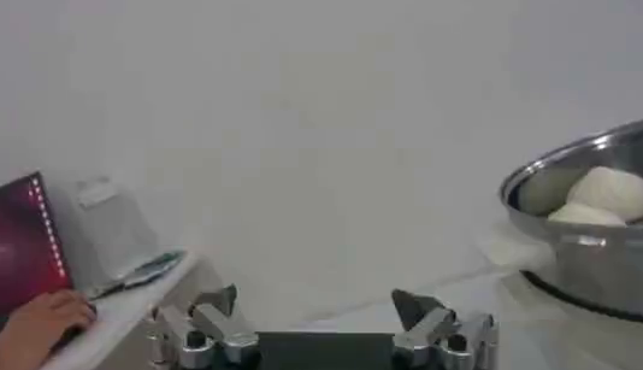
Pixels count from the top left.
Question: Where in the image do you see the steamer, and how far from the camera (in millimeters)?
Answer: (612, 264), 292 mm

Question: Camera distance of the spot at pixel (359, 160)? I need it in millimeters.
Answer: 696 mm.

